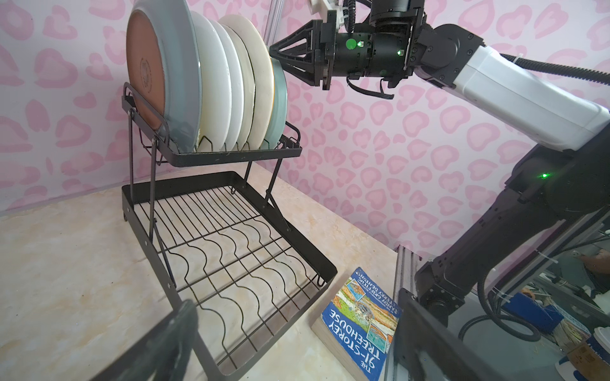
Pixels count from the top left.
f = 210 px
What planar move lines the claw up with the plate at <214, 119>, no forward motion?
0.106 m to the left and 0.038 m up
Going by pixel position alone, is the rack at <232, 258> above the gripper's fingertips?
Yes
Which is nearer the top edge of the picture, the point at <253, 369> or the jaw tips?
The jaw tips
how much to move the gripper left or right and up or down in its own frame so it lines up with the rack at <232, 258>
0.133 m to the left and 0.238 m down
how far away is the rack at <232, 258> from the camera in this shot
Roughly 0.455 m
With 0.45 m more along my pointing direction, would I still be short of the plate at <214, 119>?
No
